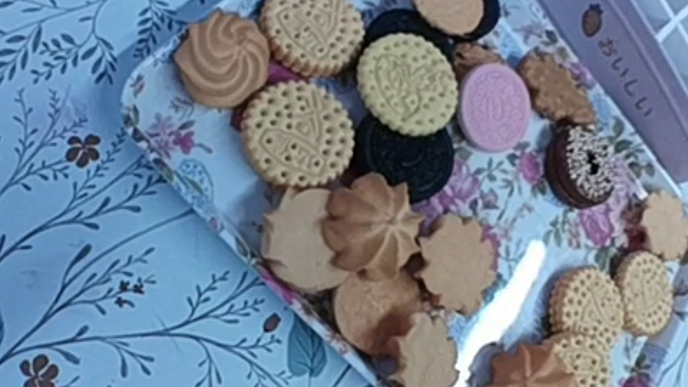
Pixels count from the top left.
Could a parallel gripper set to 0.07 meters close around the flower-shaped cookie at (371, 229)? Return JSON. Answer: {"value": true}
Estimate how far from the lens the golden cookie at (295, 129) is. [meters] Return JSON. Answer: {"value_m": 0.243}
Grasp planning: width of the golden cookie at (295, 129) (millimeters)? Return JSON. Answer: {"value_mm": 46}
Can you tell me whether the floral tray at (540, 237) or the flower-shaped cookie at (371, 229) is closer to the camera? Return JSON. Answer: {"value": "flower-shaped cookie"}
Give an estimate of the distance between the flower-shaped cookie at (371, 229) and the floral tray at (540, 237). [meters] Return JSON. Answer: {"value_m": 0.111}
